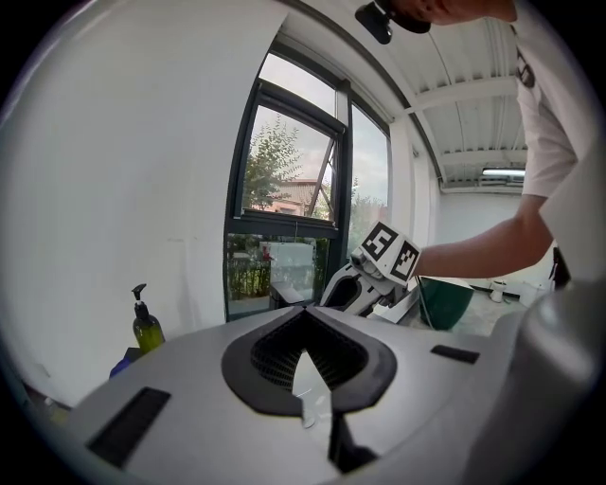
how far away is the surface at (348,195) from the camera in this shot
3.2 ft
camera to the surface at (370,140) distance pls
4.5 ft
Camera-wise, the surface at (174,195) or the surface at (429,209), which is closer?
The surface at (174,195)
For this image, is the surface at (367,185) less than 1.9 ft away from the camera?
No
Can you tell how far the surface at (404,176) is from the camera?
4.2 ft
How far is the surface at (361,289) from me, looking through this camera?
0.7 ft
